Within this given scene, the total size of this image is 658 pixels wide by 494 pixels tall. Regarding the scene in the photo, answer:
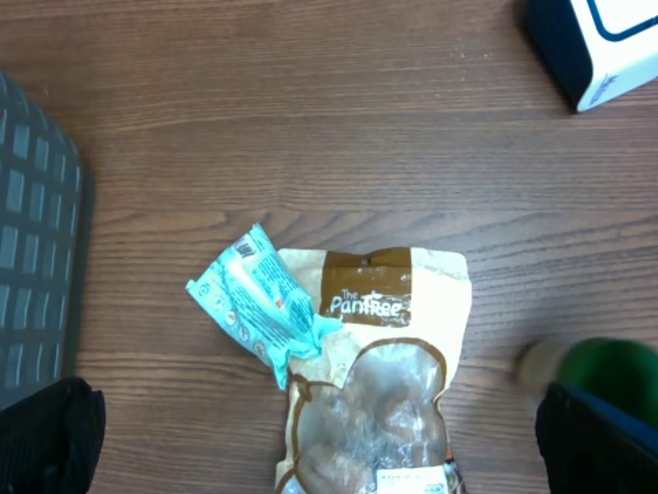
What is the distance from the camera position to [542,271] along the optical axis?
364mm

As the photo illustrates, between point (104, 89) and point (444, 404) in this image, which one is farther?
point (104, 89)

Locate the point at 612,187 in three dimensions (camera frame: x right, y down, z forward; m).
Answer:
(0.232, -0.049, 0.374)

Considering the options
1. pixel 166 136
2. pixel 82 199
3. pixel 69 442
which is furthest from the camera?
pixel 166 136

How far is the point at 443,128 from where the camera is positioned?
391 mm

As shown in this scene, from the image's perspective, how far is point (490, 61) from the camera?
0.402 m

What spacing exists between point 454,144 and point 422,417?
22.4 centimetres

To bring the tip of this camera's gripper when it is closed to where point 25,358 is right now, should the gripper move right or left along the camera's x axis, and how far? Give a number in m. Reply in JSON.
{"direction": "left", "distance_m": 0.193}

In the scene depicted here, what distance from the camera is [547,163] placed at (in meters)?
0.381

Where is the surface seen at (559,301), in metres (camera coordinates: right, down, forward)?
(0.182, 0.043, 0.359)

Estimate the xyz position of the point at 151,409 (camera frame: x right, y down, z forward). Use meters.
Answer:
(-0.146, 0.133, 0.357)

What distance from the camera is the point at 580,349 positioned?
11.04 inches

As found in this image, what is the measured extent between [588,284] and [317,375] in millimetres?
226

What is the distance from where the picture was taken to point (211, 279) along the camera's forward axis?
1.145ft

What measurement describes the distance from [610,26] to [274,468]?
0.413 meters

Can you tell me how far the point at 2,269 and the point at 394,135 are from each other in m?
0.308

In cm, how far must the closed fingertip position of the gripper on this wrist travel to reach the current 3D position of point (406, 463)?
24.6

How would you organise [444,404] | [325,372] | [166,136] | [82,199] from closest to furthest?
[325,372] < [444,404] < [82,199] < [166,136]

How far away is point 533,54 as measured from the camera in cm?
40.1

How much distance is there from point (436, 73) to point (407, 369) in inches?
10.17

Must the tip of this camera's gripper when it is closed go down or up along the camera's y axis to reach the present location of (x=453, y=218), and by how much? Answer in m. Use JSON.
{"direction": "up", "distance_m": 0.057}

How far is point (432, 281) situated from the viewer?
33.8cm

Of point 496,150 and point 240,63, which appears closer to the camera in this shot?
point 496,150

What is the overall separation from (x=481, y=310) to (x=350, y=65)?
0.244m

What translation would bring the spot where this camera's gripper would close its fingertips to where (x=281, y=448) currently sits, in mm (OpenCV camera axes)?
(-32, 124, 251)

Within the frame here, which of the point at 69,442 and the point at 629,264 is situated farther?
the point at 629,264

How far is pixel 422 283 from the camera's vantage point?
1.110 feet
